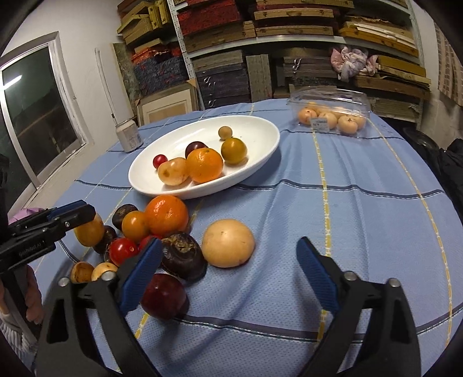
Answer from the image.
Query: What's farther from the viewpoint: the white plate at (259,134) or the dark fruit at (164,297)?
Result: the white plate
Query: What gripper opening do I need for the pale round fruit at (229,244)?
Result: 1.8 inches
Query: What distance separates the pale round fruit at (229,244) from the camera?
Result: 5.5 inches
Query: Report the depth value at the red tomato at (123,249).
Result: 5.5 inches
